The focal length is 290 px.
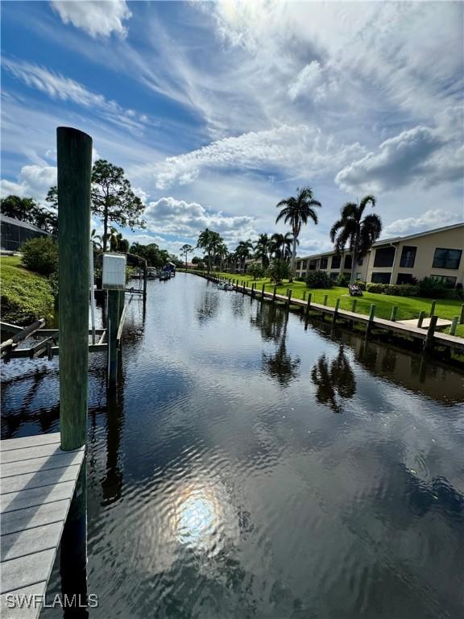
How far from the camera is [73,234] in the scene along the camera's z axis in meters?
2.90

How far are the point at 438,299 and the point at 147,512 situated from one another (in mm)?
36218

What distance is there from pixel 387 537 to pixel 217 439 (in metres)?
3.38

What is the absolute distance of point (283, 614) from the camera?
3322mm

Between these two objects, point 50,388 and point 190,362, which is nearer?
point 50,388

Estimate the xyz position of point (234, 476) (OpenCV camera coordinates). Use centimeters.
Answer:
(4, 307, 530)

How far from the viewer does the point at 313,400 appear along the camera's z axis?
8.73 metres

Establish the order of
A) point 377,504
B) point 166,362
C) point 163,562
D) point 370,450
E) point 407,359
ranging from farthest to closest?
point 407,359
point 166,362
point 370,450
point 377,504
point 163,562

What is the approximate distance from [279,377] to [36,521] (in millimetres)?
8532

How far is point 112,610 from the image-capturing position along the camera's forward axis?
321cm

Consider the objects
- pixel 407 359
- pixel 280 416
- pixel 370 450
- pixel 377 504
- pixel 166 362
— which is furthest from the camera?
pixel 407 359

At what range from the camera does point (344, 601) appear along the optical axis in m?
3.49

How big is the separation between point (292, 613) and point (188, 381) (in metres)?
6.41

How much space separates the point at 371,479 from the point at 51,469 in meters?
5.40

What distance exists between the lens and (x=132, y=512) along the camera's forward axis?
441 centimetres

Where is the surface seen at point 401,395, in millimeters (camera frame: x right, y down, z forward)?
(5652, 2859, 9609)

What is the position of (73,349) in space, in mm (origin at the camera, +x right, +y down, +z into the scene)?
(-1691, 426, 3080)

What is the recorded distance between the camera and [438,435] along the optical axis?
23.6ft

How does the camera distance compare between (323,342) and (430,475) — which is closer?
(430,475)

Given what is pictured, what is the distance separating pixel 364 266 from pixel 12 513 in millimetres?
46347

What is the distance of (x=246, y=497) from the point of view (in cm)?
486

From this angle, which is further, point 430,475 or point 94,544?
point 430,475

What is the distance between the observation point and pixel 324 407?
327 inches
